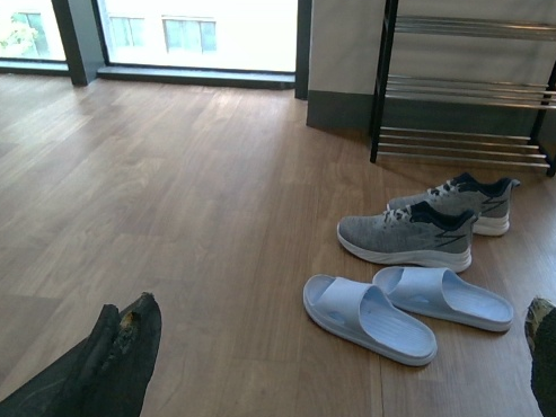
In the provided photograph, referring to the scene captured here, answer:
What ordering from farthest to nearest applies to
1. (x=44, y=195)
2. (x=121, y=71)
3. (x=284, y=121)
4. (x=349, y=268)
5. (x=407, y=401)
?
(x=121, y=71), (x=284, y=121), (x=44, y=195), (x=349, y=268), (x=407, y=401)

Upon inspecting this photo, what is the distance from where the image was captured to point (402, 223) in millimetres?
846

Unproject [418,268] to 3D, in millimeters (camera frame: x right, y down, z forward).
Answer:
(244, 104, 766)

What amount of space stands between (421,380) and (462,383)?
5.9cm

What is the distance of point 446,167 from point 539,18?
1.552ft

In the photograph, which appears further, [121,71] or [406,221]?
[121,71]

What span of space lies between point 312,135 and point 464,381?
2.801ft

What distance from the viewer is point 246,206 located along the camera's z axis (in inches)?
39.66

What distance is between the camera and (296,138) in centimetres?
131.3

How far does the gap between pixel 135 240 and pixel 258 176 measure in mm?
350

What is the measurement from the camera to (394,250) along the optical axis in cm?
84.0

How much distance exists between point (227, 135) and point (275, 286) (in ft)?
2.19

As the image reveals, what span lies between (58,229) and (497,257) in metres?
0.89

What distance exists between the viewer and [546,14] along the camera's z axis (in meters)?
1.15

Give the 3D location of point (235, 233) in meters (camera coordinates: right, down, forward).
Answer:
(-0.087, 0.052, 0.923)

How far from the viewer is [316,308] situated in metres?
0.72

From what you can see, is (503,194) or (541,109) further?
(541,109)

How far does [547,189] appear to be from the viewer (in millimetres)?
1053

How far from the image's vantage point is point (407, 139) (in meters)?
1.29

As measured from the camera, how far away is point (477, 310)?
0.71 metres

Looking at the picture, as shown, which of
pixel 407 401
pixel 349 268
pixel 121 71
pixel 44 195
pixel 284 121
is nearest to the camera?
pixel 407 401

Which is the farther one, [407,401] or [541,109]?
[541,109]

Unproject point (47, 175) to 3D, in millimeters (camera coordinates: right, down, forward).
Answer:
(-582, -84, 1161)
